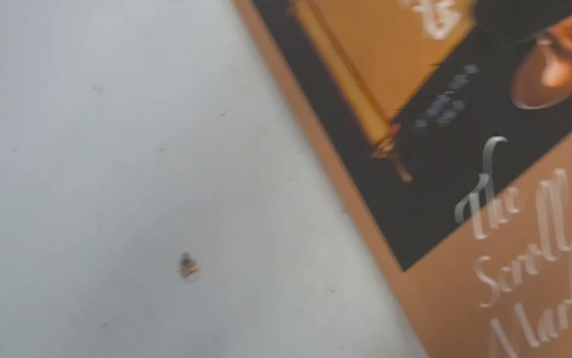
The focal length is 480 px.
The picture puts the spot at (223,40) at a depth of 24 centimetres.
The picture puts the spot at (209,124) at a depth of 24 centimetres.
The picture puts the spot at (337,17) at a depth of 19 centimetres.
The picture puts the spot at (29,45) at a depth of 29 centimetres.
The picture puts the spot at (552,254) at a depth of 14 centimetres.
